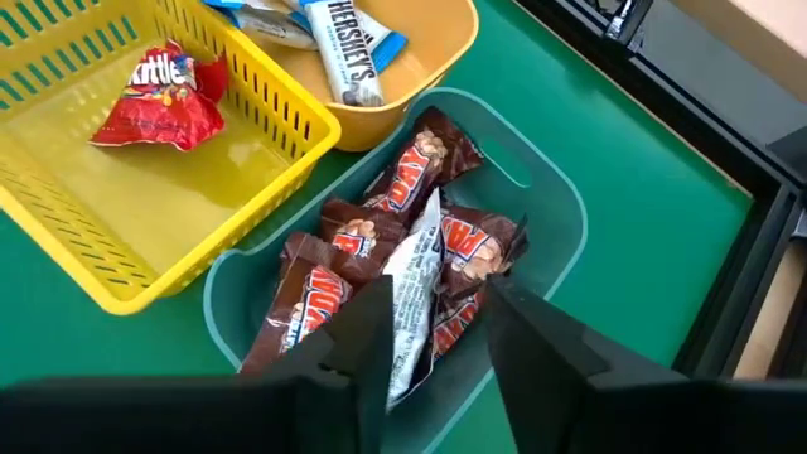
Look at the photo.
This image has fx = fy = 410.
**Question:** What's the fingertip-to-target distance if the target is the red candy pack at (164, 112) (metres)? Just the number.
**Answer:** 0.165

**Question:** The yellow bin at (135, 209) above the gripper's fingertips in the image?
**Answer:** yes

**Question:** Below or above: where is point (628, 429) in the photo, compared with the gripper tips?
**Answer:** below

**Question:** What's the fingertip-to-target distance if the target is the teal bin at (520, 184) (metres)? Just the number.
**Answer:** 0.118

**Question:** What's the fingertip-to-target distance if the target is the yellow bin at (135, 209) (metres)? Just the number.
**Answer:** 0.176

